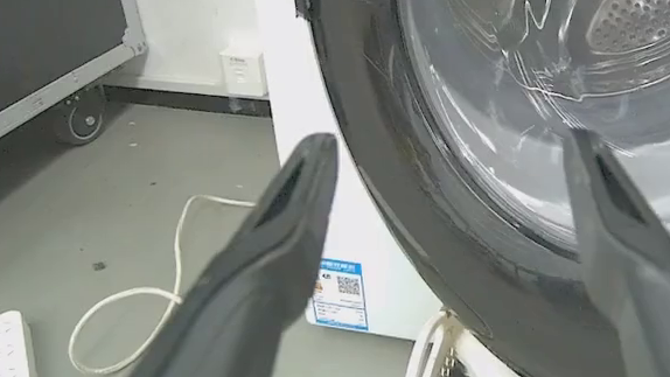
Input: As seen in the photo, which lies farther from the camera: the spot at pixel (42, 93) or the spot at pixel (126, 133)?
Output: spot at pixel (126, 133)
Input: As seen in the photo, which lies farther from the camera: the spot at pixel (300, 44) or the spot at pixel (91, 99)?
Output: spot at pixel (91, 99)
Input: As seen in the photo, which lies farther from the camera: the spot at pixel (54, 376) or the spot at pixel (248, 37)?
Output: spot at pixel (248, 37)
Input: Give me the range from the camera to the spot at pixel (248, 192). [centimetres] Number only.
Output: 109.3
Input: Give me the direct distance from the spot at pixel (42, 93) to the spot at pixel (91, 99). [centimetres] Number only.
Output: 19.3
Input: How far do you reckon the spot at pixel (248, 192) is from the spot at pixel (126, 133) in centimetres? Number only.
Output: 40.4
